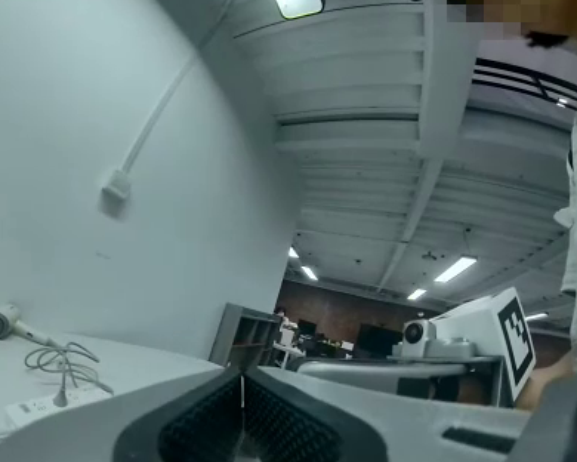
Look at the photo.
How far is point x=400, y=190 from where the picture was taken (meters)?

2.476 m

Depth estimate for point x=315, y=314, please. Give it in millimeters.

4658 mm

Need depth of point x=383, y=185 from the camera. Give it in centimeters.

249.4 cm

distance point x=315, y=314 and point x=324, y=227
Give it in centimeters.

205.4 cm

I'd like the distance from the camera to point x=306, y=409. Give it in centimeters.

6.3 cm

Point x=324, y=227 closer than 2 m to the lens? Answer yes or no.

no

